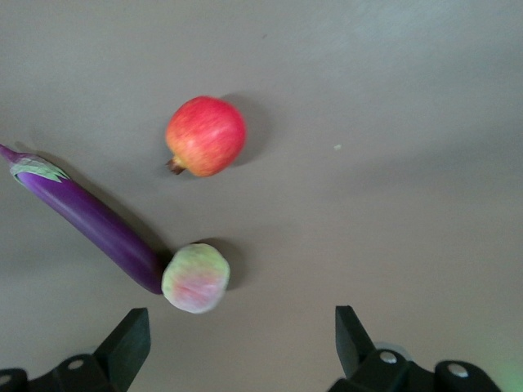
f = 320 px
Robot, how far forward along the approach axis is the eggplant from your fingertips? Use meters. Answer in JSON. Answer: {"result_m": 0.19}
Ignoring left-right and up-down, how far ahead of the fingers along the tool axis is the apple? Use meters. Answer in JSON. Answer: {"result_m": 0.13}
Which way should you move, and how far in each direction, so you point directly at the apple? Use meters. Answer in JSON. Count right and down as positive. Answer: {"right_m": -0.04, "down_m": -0.10}
What vertical jog, in the gripper's frame, puts the fingertips in line with the eggplant? Use meters. Answer in JSON. Use signs: + is down. Answer: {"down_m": -0.01}
How far left or right of the fingertips is the eggplant? Use meters. Answer in JSON. Count right as positive. Answer: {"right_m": -0.18}
